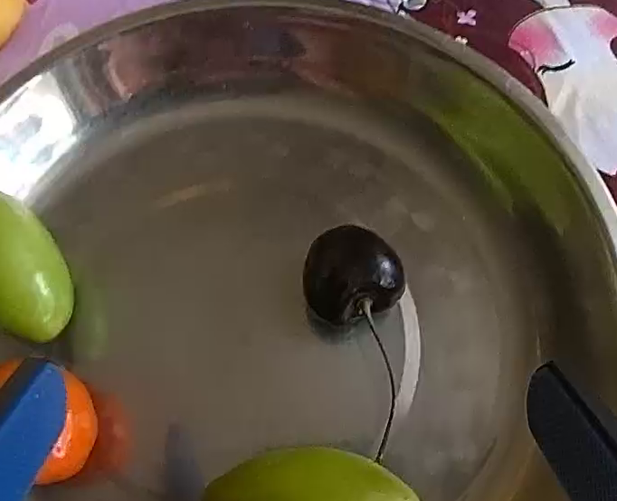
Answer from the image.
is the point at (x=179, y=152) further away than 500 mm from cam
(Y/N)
N
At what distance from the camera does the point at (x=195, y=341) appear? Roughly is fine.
roughly 169 mm
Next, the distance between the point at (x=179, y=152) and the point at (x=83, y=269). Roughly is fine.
roughly 55 mm
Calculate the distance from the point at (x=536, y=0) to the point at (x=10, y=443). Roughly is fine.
roughly 257 mm
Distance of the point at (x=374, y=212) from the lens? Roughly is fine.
roughly 185 mm
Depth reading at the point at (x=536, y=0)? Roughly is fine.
roughly 222 mm
